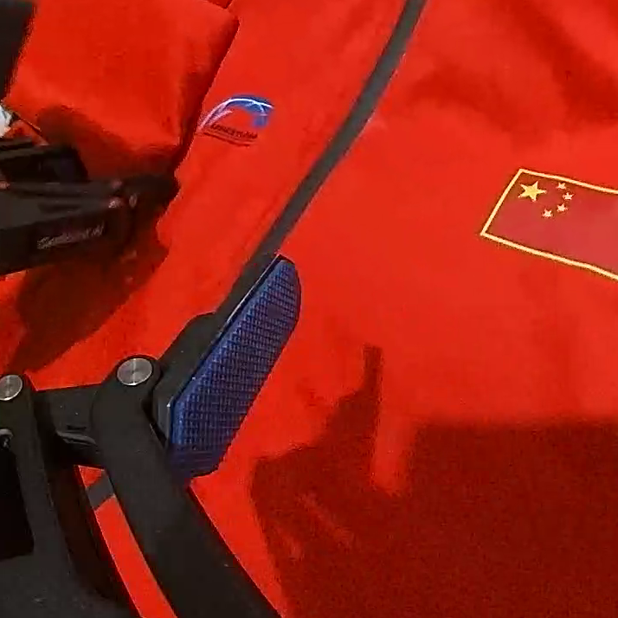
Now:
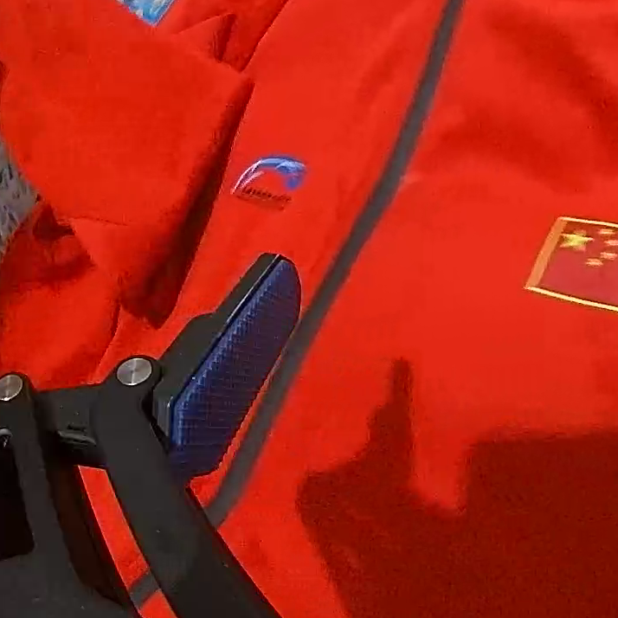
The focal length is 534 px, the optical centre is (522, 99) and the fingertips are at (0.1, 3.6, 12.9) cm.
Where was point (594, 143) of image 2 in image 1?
[557, 100]
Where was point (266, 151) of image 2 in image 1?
[236, 89]
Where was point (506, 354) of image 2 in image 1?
[454, 300]
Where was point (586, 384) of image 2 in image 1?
[534, 340]
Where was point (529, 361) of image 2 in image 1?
[476, 308]
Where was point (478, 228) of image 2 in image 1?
[436, 175]
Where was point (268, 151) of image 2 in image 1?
[239, 89]
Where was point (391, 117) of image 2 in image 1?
[362, 63]
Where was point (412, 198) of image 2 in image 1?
[374, 142]
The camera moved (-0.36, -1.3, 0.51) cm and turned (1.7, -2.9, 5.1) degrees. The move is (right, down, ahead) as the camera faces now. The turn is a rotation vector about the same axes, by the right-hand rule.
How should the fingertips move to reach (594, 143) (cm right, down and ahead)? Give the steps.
Same point in image 1: (557, 100)
Lens distortion: small
Corrected for the turn = (557, 100) rotated by (-1.7, 2.9, -5.1) degrees = (585, 112)
Disparity in y = 112 - 143 = -31 px
Pixels from centre = 112 - 99 = 13 px
Depth = (focal length × move down - pixels from centre × move ahead) / disparity = (534 × (-1.3) - 13 × 0.51) / (-31) = (-694.2 - 6.63) / (-31) = -700.83 / (-31) = 22.6 cm
Right of the camera = (x - centre x) × depth / focal length = (594 - 522) × 22.6 / 534 = 3.0 cm
Down from the camera = (y - centre y) × depth / focal length = (143 - 99) × 22.6 / 534 = 1.9 cm
From the fingertips = (right, down, depth) - fingertips = (3.0, 1.9, 22.6) - (0.1, 3.6, 12.9) = (2.9, -1.7, 9.7) cm
If I closed now, would that point be between the fingertips? no
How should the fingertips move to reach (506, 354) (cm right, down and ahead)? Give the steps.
Same point in image 1: (454, 300)
Lens distortion: too large to triangulate
Depth by eye ≈ 17.9 cm
Right of the camera ≈ -0.6 cm
Down from the camera ≈ 9.3 cm
From the fingertips = (right, down, depth) - fingertips = (-0.6, 9.3, 17.9) - (0.1, 3.6, 12.9) = (-0.7, 5.7, 5.0) cm
If I closed now, would that point be between the fingertips? no
